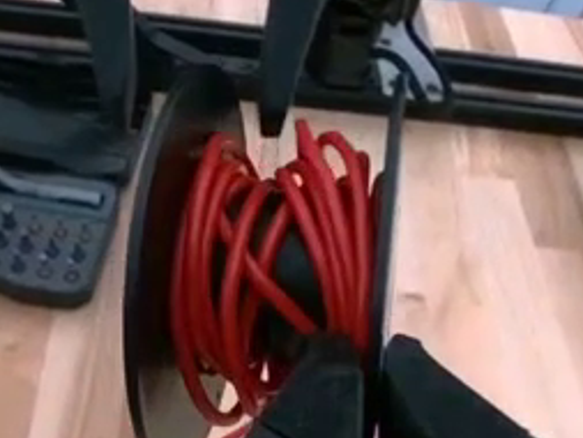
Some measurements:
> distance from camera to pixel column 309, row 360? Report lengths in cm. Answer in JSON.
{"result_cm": 9.3}
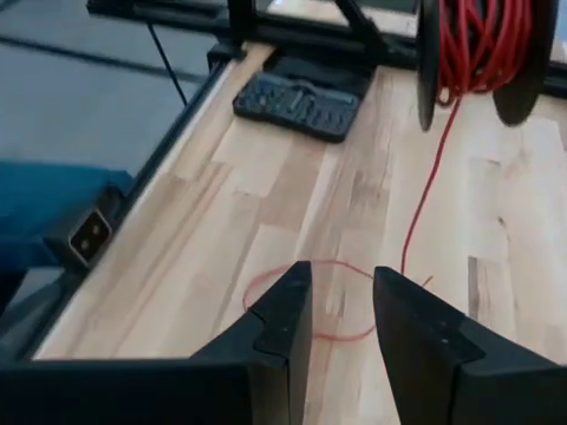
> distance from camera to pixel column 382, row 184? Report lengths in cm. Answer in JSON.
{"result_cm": 44.7}
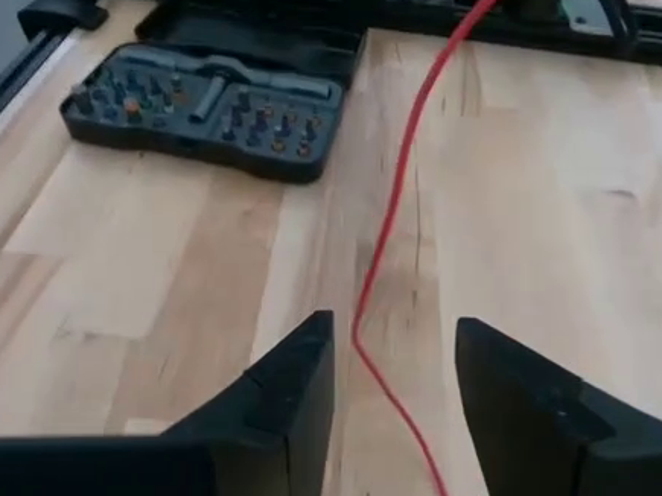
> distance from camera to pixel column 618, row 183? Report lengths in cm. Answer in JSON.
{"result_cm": 31.3}
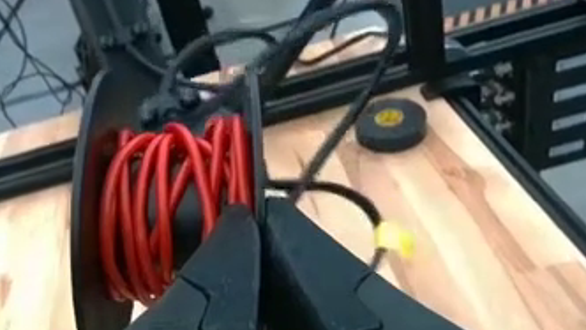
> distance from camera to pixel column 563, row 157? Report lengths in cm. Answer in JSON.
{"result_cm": 81.7}
